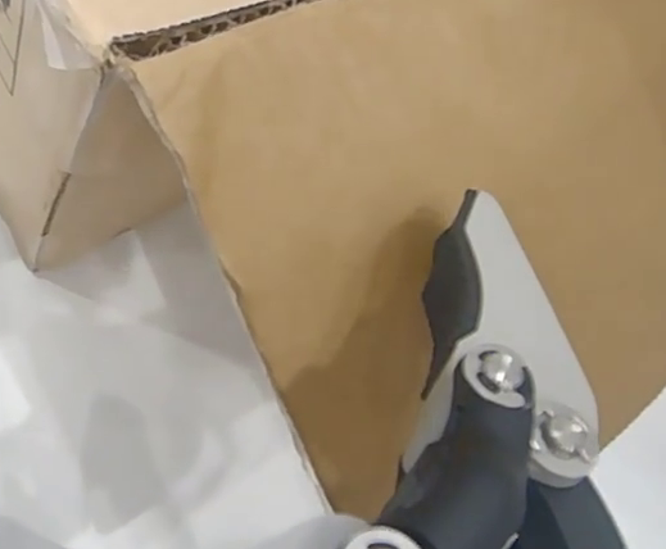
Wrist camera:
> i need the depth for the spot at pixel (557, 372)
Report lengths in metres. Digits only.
0.098
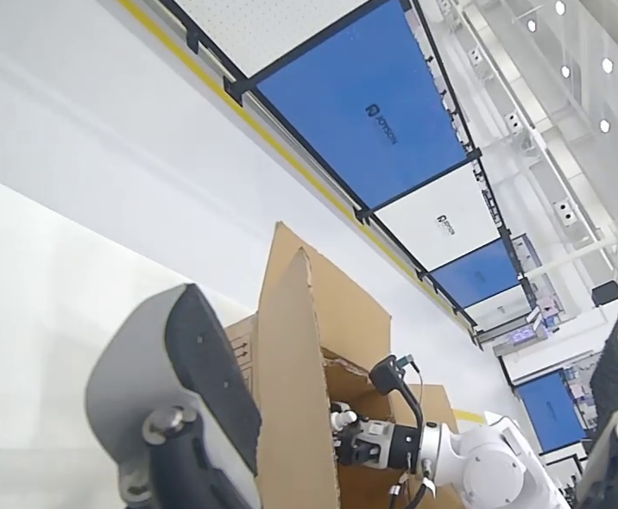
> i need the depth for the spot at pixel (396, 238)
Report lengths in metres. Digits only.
3.936
